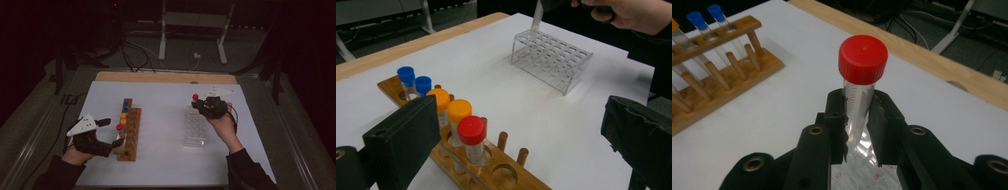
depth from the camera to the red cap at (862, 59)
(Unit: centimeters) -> 5.6 cm
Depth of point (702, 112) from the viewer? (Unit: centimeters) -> 26.2 cm
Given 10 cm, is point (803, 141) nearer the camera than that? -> Yes
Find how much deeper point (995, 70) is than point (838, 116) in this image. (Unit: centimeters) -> 114.1 cm
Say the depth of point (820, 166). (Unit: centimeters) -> 5.2 cm
